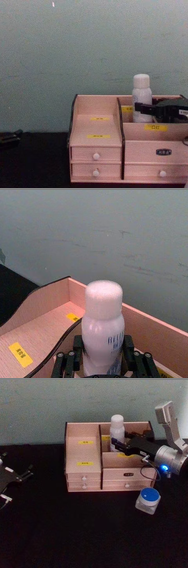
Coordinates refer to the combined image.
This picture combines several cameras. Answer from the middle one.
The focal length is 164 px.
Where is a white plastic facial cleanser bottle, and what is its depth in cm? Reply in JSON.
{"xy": [103, 314], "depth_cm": 13.0}
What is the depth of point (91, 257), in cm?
37.0
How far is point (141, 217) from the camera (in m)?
0.261
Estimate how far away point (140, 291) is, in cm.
31.8
